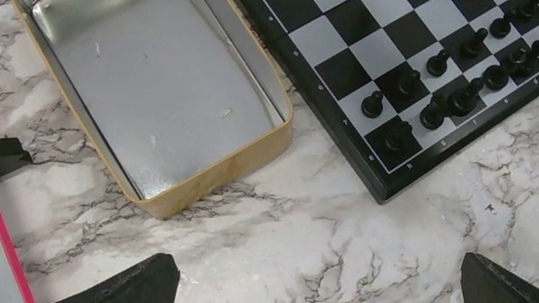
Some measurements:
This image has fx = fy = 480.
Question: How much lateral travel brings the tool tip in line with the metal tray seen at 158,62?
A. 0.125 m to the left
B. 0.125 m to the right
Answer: A.

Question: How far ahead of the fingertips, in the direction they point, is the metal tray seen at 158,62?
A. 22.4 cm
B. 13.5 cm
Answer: A.

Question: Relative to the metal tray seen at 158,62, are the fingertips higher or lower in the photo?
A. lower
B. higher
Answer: A.

